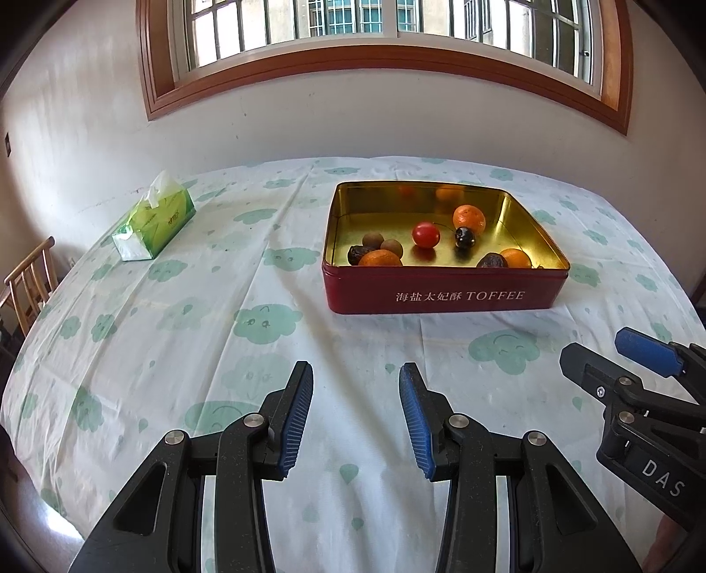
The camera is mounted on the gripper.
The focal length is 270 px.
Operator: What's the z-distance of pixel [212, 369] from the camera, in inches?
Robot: ~7.8 in
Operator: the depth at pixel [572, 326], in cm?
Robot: ~21.0 cm
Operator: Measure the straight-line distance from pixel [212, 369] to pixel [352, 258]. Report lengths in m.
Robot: ~0.163 m
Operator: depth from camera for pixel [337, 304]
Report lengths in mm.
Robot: ~230 mm
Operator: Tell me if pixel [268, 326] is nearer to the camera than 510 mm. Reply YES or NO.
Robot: YES
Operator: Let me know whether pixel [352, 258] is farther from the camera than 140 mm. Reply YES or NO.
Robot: YES
